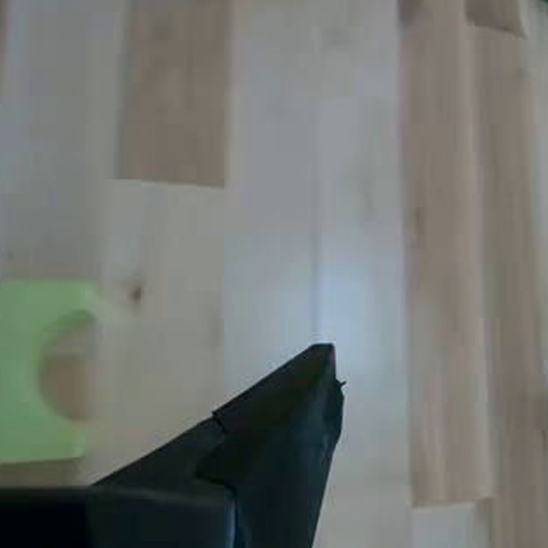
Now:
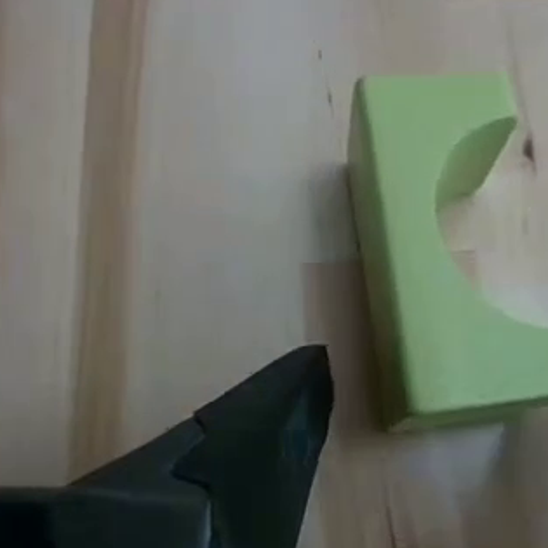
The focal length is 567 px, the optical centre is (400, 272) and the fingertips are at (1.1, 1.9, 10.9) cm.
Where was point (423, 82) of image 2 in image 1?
[37, 289]
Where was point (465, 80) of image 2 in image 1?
[63, 288]
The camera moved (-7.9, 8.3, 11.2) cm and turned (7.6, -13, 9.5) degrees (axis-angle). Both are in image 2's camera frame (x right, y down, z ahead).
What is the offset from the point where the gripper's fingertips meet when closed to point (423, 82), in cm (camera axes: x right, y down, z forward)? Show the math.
In image 1: (37, 289)
Lens distortion: small
Without the rotation = (37, 289) rotated by (-7.6, 13, -9.5) degrees = (205, 404)
Shift in y = 404 − 82 = 322 px
Pixels from centre = 404 − 272 = 132 px
Depth = (focal length × move down − pixels from centre × move ahead) ÷ shift = (567 × 8.3 − 132 × 11.2) ÷ 322 = (4706.1 − 1478.4) ÷ 322 = 3227.7 ÷ 322 = 10.0 cm
Right of the camera = (x − centre x) × depth ÷ focal length = (423 − 400) × 10.0 ÷ 567 = 0.4 cm
Down from the camera = (y − centre y) × depth ÷ focal length = (82 − 272) × 10.0 ÷ 567 = -3.4 cm
Offset = (right, down, depth) − fingertips = (0.4, -3.4, 10.0) − (1.1, 1.9, 10.9) = (-0.7, -5.3, -0.9) cm
Between the fingers? no
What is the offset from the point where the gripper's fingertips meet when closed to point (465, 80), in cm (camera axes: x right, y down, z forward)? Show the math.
In image 1: (63, 288)
Lens distortion: small
Without the rotation = (63, 288) rotated by (-7.6, 13, -9.5) degrees = (227, 400)
Shift in y = 400 − 80 = 320 px
Pixels from centre = 400 − 272 = 128 px
Depth = (focal length × move down − pixels from centre × move ahead) ÷ shift = (567 × 8.3 − 128 × 11.2) ÷ 320 = (4706.1 − 1433.6) ÷ 320 = 3272.5 ÷ 320 = 10.2 cm
Right of the camera = (x − centre x) × depth ÷ focal length = (465 − 400) × 10.2 ÷ 567 = 1.2 cm
Down from the camera = (y − centre y) × depth ÷ focal length = (80 − 272) × 10.2 ÷ 567 = -3.5 cm
Offset = (right, down, depth) − fingertips = (1.2, -3.5, 10.2) − (1.1, 1.9, 10.9) = (0.1, -5.4, -0.7) cm
Between the fingers? no
